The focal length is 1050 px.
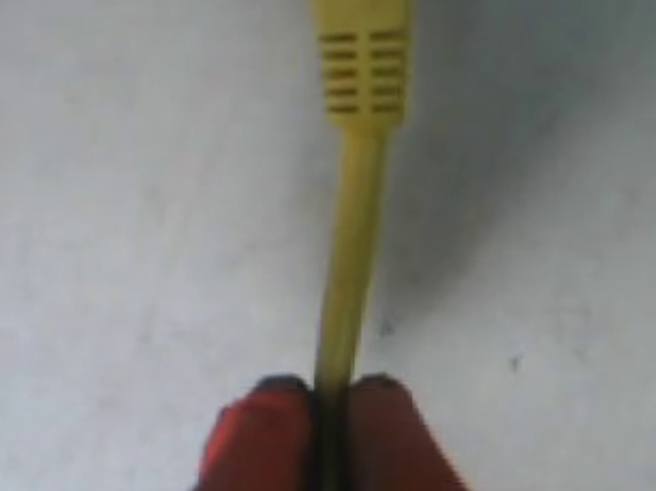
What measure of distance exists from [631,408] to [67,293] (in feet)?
0.26

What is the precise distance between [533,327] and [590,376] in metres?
0.01

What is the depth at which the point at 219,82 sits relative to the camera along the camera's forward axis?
0.13m

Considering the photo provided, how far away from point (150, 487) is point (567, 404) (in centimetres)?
5.9

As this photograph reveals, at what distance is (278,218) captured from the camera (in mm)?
139

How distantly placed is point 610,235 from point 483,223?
0.67 inches

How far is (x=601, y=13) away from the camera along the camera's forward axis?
5.20 inches

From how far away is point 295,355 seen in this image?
5.71 inches

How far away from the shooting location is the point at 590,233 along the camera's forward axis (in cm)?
14.1

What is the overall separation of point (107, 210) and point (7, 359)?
0.03m

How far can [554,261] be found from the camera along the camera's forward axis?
0.14 meters

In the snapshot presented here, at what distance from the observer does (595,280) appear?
14.3 cm

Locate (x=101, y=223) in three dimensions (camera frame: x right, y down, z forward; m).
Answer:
(-0.030, -0.003, 0.139)

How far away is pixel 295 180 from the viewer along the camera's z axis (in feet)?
0.45

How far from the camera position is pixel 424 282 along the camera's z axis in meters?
0.14

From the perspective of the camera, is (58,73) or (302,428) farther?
(58,73)

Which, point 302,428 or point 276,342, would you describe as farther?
point 276,342

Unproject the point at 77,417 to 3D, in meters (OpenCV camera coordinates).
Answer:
(-0.034, 0.024, 0.147)

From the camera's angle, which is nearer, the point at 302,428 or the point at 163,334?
the point at 302,428

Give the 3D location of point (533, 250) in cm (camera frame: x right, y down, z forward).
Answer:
(2.7, 0.1, 14.1)

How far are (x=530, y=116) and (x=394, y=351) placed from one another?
0.04 meters
